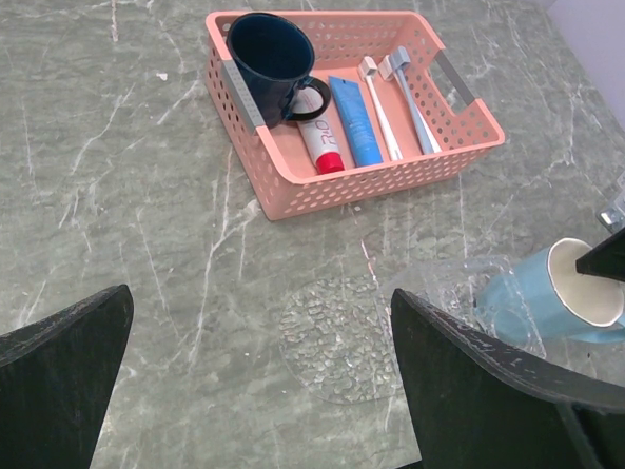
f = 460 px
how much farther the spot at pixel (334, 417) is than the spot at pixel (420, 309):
10.5 inches
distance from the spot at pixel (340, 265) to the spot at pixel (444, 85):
10.9 inches
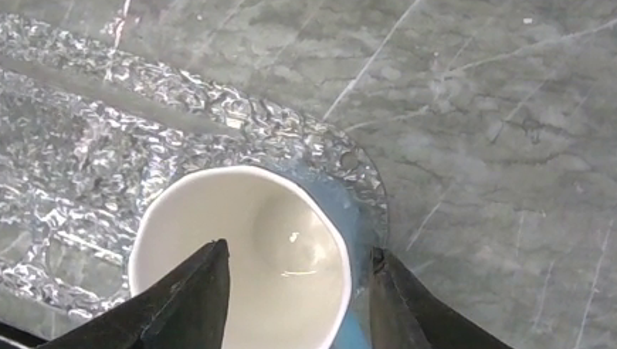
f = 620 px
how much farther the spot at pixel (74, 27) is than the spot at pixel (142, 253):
4.8 inches
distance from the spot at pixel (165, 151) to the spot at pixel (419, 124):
5.5 inches
